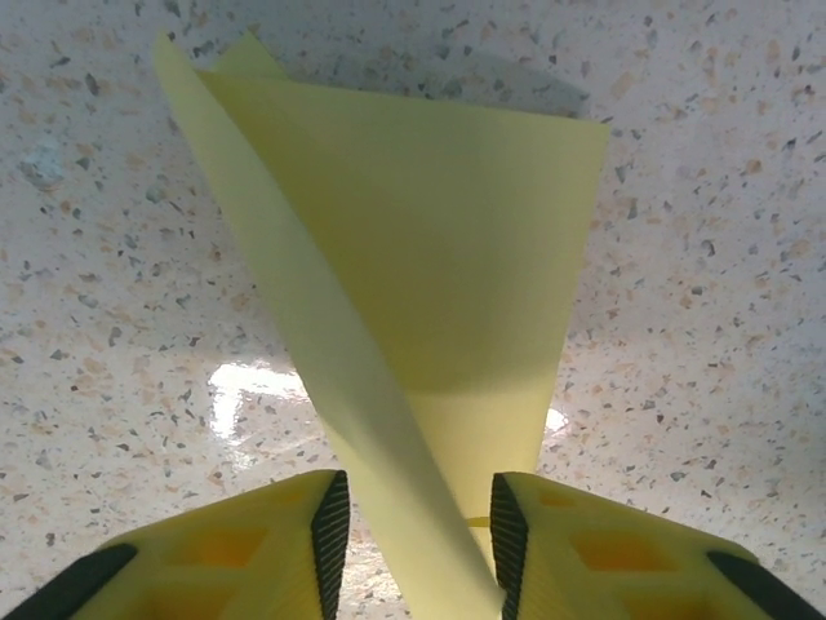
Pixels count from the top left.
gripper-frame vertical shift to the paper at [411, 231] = Up by 3.9 centimetres.
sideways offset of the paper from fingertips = Left by 0.2 centimetres.
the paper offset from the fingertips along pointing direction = 3.6 centimetres.
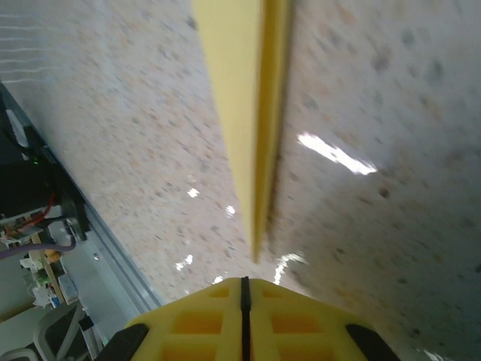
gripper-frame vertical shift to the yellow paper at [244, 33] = Up by 7.3 centimetres.
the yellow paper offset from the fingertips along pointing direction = 1.8 centimetres.
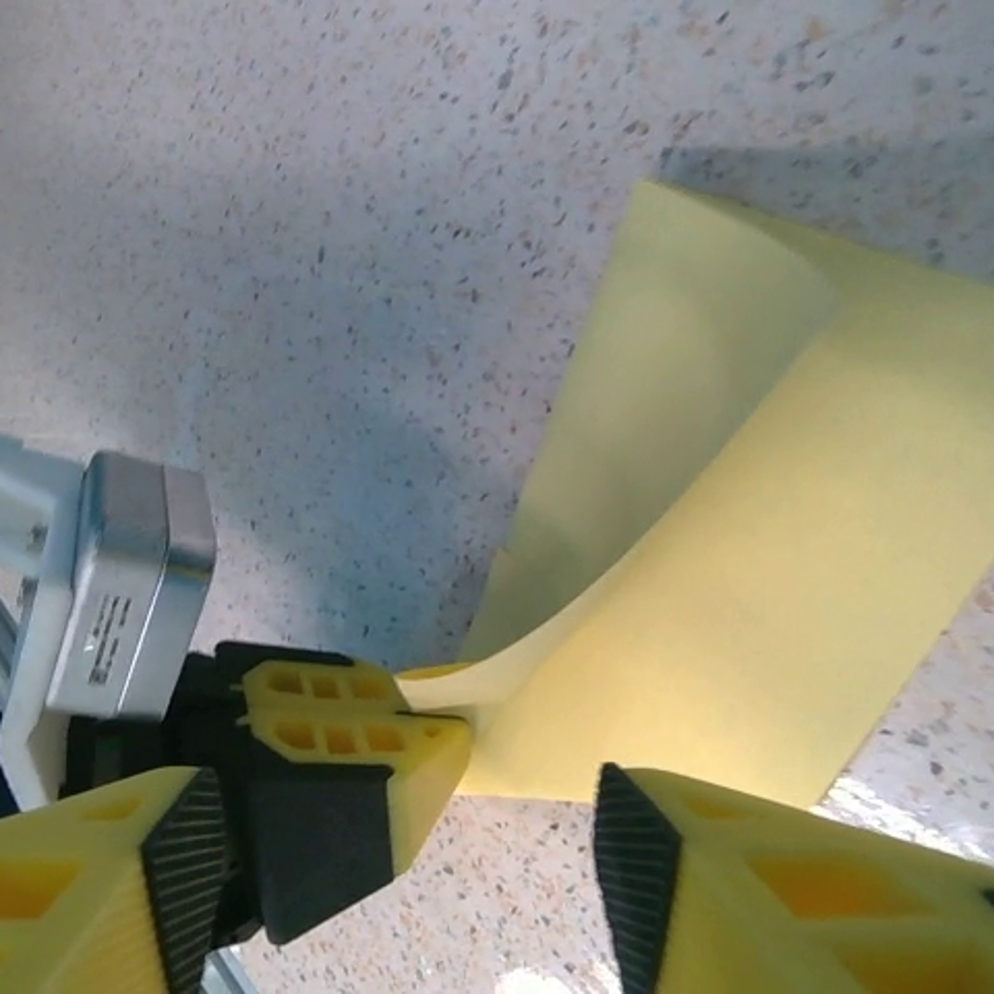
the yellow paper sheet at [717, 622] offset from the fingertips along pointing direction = 7.9 centimetres.
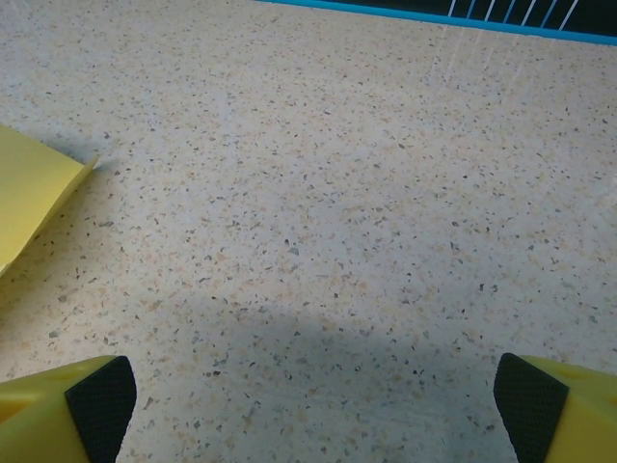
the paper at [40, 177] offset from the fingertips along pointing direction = 10.7 centimetres.
